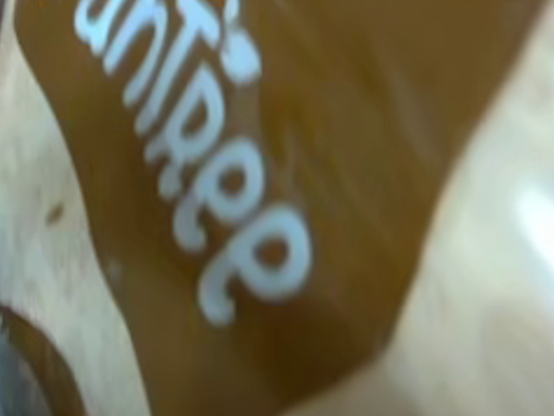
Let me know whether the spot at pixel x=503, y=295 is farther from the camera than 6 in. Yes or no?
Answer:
no
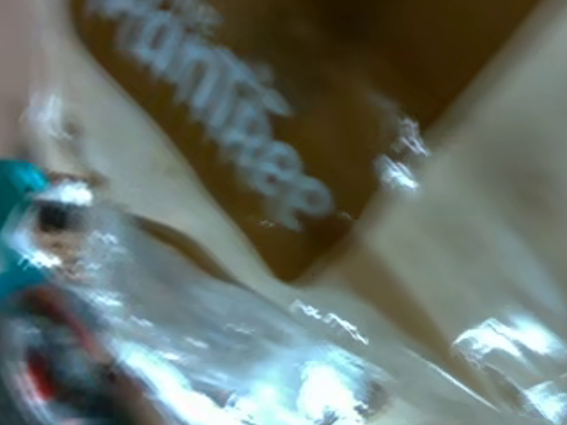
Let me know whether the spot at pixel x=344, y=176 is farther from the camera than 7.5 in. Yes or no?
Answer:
no
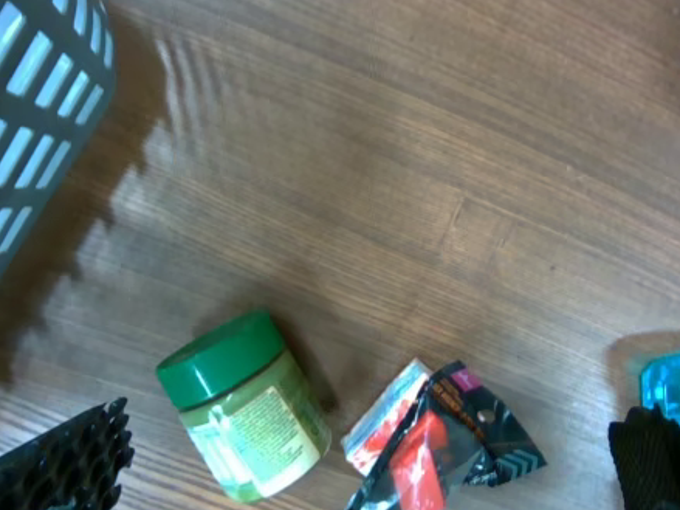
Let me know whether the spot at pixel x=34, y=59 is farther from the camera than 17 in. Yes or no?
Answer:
no
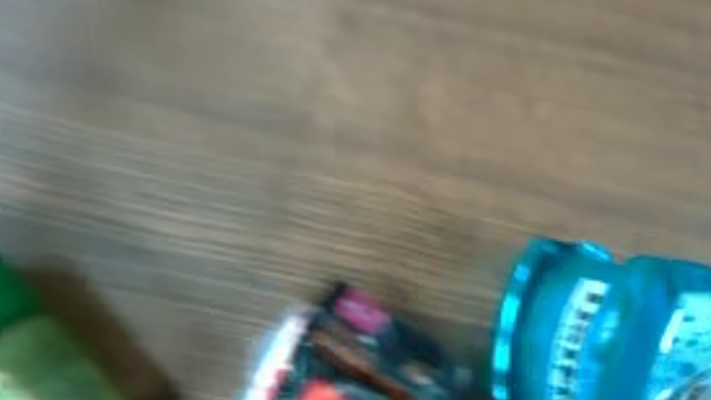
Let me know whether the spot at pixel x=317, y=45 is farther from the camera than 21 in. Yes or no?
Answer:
no
